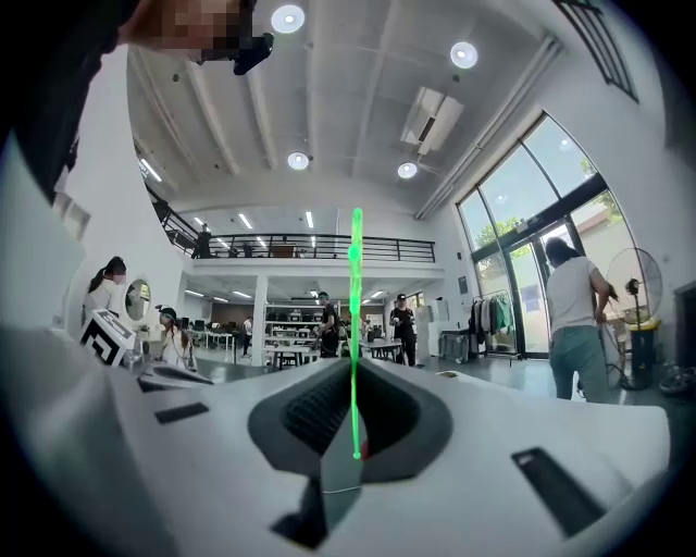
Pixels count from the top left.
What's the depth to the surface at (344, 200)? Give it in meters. 5.334m
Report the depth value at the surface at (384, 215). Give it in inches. 214.7in
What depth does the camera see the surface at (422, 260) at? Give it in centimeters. 511.0cm
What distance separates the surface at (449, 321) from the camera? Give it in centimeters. 438.6cm
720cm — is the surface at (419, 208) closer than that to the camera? yep
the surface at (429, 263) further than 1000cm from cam nope
